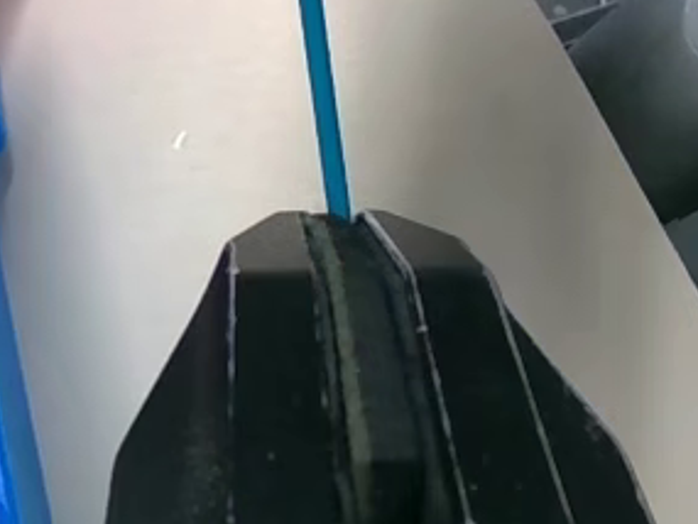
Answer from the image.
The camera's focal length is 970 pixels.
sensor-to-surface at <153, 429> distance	6.3 cm
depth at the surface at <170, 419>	6.4 cm
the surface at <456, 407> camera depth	6.3 cm
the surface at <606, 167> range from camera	30.9 cm
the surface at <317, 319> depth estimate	6.9 cm
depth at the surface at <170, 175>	29.4 cm
